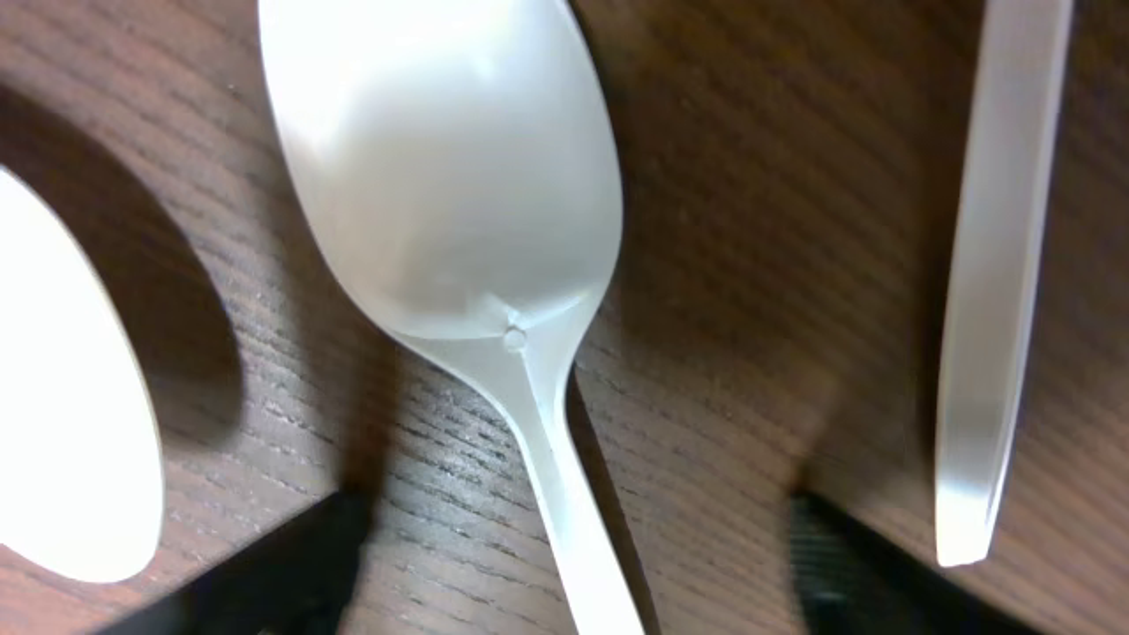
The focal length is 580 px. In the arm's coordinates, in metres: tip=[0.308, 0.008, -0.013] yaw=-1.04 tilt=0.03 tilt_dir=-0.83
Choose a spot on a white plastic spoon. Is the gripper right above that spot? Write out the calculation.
White plastic spoon: at (994, 279)
Going straight down, the gripper lands at: (563, 520)
Error right in the image ~ 0.057 m
Error up in the image ~ 0.044 m
Image right, in the arm's axes = (cos(yaw), sin(yaw)) = (cos(-1.04), sin(-1.04)) = (0.506, -0.862)
Image up, in the arm's axes = (-sin(yaw), cos(yaw)) = (0.862, 0.506)
Move = error right * image right + error up * image up = 0.057 * (0.506, -0.862) + 0.044 * (0.862, 0.506) = (0.067, -0.027) m
Target = tip + move = (0.308, 0.008) + (0.067, -0.027) = (0.375, -0.019) m
Distance to move = sqrt(0.067**2 + (-0.027)**2) = 0.072 m
Lined up (within 0.02 m)? 0.072 >= 0.02, so no
